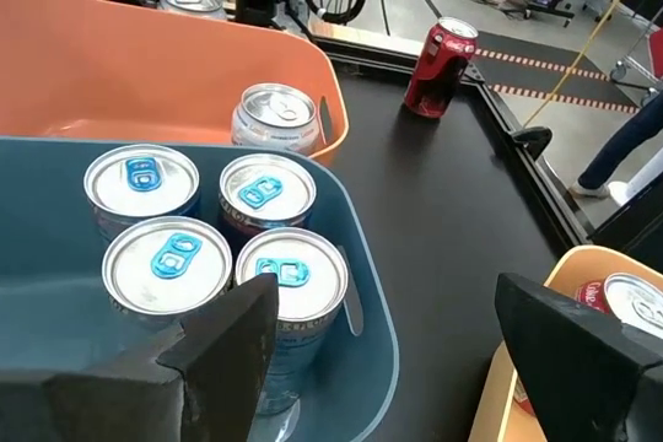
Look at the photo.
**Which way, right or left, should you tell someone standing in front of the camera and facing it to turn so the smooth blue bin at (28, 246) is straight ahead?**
Right

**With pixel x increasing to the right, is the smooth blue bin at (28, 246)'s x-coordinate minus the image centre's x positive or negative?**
Negative

